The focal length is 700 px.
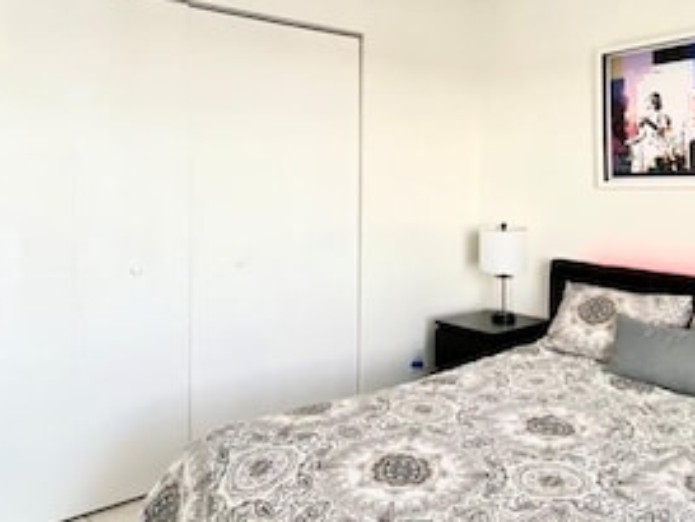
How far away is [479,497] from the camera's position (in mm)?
1793

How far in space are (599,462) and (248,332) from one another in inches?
73.5

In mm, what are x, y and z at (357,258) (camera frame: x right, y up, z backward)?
(66, 31, -3785)

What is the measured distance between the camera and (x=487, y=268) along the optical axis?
3829 millimetres

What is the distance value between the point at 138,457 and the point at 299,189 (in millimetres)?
1399

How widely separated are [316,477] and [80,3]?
2062mm

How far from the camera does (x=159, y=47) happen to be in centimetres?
299

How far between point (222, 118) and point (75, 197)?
28.9 inches

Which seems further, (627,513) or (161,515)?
(161,515)

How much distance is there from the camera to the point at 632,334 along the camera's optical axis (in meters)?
2.81

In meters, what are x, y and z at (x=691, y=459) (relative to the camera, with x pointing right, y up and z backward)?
(0.99, -0.56, -2.00)

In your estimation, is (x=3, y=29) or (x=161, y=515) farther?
(x=3, y=29)

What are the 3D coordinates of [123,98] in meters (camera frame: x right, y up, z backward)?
(-0.92, 0.69, -2.93)

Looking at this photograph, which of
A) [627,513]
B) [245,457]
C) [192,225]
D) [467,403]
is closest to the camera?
[627,513]

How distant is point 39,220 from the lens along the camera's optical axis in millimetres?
2808

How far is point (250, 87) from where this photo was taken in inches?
129

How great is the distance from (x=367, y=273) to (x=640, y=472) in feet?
6.85

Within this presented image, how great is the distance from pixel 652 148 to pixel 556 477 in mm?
2015

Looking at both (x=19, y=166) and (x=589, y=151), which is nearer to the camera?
(x=19, y=166)

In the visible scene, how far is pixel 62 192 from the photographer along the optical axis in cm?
284

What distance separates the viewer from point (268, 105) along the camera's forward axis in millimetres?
3342

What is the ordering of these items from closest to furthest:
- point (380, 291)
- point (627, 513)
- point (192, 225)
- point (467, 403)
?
point (627, 513) < point (467, 403) < point (192, 225) < point (380, 291)

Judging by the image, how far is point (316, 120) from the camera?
352 cm
